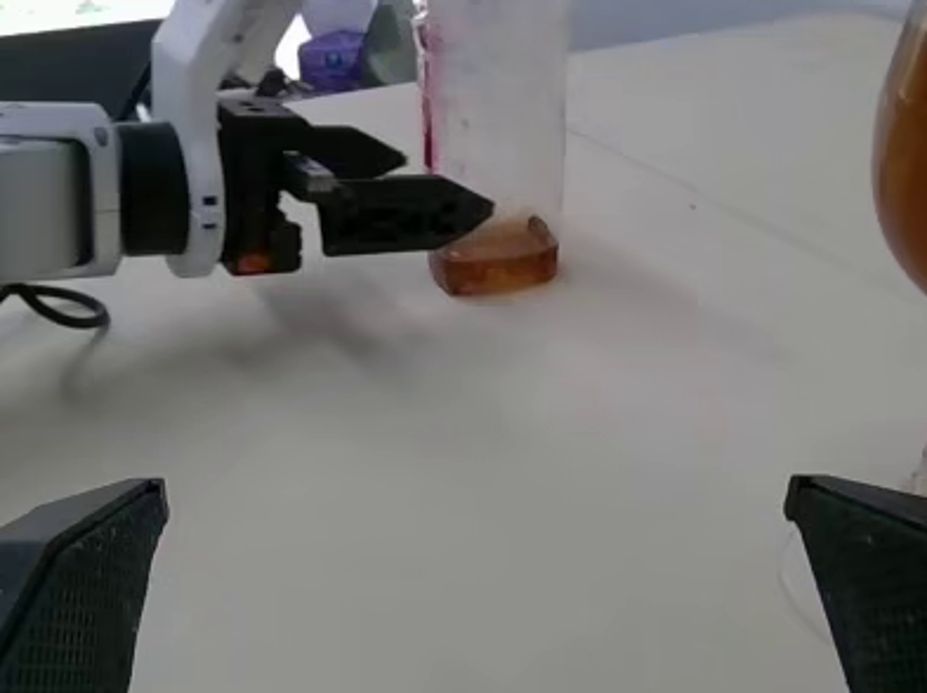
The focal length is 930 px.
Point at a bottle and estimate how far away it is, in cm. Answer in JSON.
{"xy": [494, 31], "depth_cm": 33.2}
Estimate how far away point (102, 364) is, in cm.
37.3
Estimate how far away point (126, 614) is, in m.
0.090
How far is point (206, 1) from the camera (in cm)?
30.4
